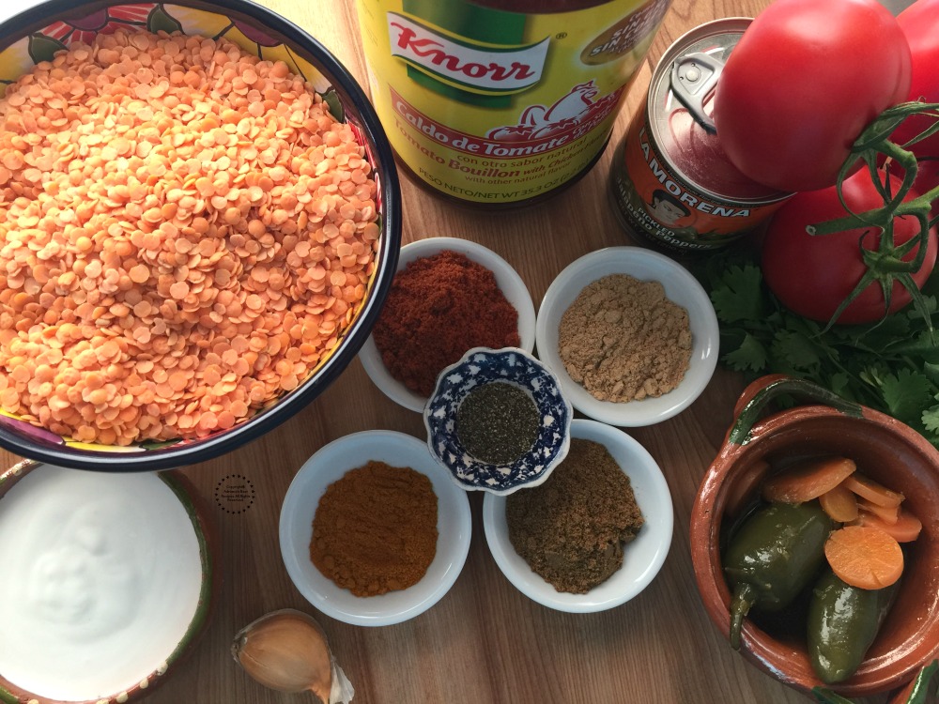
**Question:** Please tell me the depth of the la morena can at column 686, row 155 as seen from the camera. In centimeters, please. No need to be exact. Say it as you would aloud.
**Answer:** thirty-seven centimetres

**Question:** How far into the scene is the white bowl of turmeric powder at column 374, row 529, counting from the camera? In centimeters, please. No need to be exact. Say it as you would aloud.
**Answer:** forty centimetres

**Question:** Measured from the camera, is the spot at column 196, row 366 farther than the white bowl of ground cumin at column 627, row 335? Reply YES or NO.
**Answer:** NO

**Question:** Check the photo: how much farther is the white bowl of paprika at column 443, row 316 than the spot at column 38, row 84? In centimeters, please. No need to be exact. Say it as you would aloud.
**Answer:** five centimetres

**Question:** How far from the camera would you say the spot at column 15, row 562 is? In centimeters, please. No need to be exact. Say it as you would aloud.
**Answer:** thirty-eight centimetres

**Question:** Please tell me the depth of the spot at column 365, row 240 as seen from the camera. In centimeters, please. No need to be exact. Say it as you would aloud.
**Answer:** thirty-five centimetres

**Question:** Quick check: how far is the white bowl of ground cumin at column 627, row 335 from the white bowl of turmeric powder at column 374, row 529? In centimeters, please. No need to be exact. Say it as you would aloud.
**Answer:** thirteen centimetres

**Question:** How far is it from the white bowl of paprika at column 443, row 316 over to the la morena can at column 686, row 155? In centimeters, please. No need to be exact. Say it as you would aloud.
**Answer:** eleven centimetres

